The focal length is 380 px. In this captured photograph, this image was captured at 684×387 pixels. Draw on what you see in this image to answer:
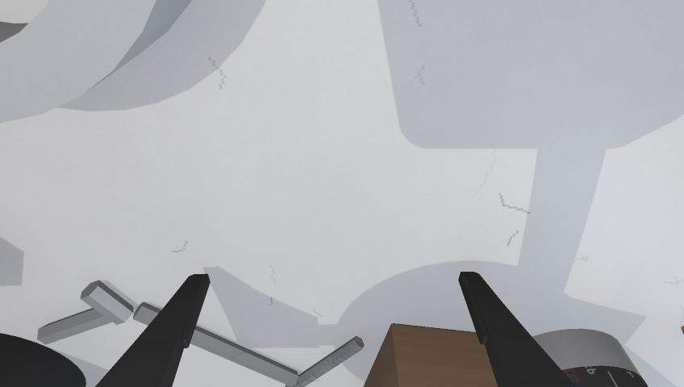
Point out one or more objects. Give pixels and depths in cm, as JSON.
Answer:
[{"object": "hex key", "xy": [89, 318], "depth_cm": 13.3}]

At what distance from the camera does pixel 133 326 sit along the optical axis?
14.5cm

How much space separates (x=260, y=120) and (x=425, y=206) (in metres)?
0.05

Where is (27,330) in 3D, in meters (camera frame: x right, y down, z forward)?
(-0.122, 0.053, 0.147)

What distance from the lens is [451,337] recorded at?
143mm

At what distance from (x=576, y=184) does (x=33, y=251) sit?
0.544ft

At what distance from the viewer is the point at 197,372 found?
0.544ft

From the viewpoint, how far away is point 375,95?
0.09 meters

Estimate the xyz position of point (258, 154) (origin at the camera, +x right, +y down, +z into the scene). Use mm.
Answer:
(-22, -10, 100)

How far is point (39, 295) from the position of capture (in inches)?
5.27

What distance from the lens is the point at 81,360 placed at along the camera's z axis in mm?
160

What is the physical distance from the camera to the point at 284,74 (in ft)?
0.28

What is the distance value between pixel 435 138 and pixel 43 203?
0.11 metres

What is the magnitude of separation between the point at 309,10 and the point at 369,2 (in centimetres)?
1.3

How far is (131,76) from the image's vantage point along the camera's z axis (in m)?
0.09
